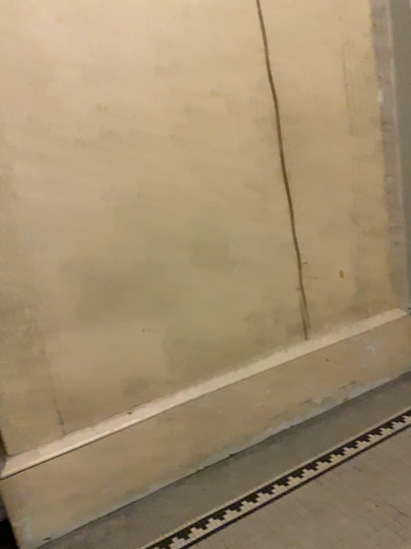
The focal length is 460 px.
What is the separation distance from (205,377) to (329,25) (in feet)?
5.96

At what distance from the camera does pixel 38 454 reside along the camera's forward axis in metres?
1.82

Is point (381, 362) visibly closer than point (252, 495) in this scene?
No

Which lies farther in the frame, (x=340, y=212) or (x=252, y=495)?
(x=340, y=212)

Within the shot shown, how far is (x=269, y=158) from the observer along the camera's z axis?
2189 millimetres

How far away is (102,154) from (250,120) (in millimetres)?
721

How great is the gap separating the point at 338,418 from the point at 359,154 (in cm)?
139

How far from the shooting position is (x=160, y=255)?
78.8 inches

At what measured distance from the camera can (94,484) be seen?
6.36 ft

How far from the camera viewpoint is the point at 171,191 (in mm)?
1983

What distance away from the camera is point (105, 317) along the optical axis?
193cm

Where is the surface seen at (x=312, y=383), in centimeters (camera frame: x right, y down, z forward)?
(58, 62, 244)

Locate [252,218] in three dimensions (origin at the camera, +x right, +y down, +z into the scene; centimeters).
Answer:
(23, -24, 219)

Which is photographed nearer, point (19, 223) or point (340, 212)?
point (19, 223)

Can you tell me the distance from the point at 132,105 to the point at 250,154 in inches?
23.5

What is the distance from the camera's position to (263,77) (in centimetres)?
211

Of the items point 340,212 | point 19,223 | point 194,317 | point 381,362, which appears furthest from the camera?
point 381,362

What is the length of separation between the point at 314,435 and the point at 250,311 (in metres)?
0.69

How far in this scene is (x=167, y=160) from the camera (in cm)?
196

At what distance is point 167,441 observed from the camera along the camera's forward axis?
2.08 metres

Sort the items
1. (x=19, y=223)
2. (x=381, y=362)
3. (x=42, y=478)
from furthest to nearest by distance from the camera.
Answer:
(x=381, y=362) > (x=42, y=478) > (x=19, y=223)

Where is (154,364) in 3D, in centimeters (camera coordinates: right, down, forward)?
(-23, 43, 206)

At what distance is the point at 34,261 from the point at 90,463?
2.87 feet
